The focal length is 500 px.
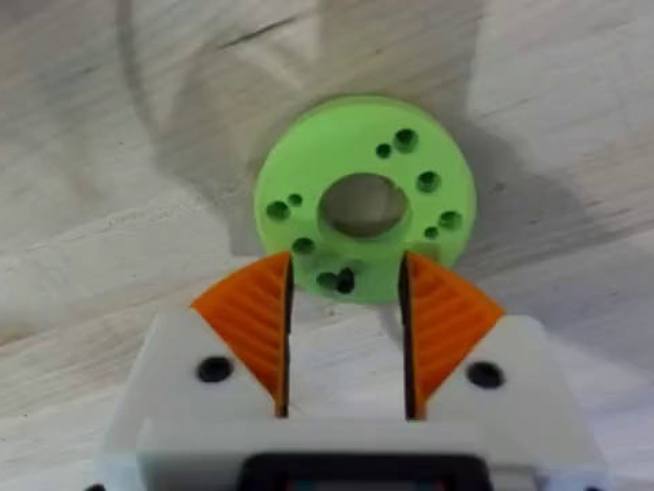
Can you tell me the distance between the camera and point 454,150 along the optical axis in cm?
18.3

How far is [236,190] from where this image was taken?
21.8 cm

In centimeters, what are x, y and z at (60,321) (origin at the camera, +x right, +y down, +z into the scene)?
(-13.7, 3.9, 26.1)

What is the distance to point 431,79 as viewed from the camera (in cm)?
19.0

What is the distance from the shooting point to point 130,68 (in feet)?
0.642

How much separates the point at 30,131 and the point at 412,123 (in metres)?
0.158

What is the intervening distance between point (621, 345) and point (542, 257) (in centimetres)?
7.1

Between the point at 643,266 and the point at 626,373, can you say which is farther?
the point at 626,373

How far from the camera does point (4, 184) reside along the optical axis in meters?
0.224

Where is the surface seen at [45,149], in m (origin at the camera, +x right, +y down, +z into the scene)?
(-0.120, -0.041, 0.214)

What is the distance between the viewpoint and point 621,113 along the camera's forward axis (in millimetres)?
192

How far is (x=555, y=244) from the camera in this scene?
0.223 m

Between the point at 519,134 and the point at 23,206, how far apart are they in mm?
219

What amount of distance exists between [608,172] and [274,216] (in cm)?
14.0

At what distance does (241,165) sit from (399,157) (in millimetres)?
69

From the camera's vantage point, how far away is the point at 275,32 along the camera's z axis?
186 mm

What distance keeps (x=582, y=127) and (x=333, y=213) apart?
0.107 meters

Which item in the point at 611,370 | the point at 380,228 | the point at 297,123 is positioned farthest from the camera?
the point at 611,370

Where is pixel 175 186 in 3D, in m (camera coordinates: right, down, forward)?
(-0.066, -0.026, 0.219)

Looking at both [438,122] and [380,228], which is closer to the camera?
[438,122]

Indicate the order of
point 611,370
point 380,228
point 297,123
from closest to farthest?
point 297,123 < point 380,228 < point 611,370

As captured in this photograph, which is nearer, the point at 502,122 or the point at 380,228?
the point at 502,122

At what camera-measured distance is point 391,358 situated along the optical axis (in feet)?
0.854
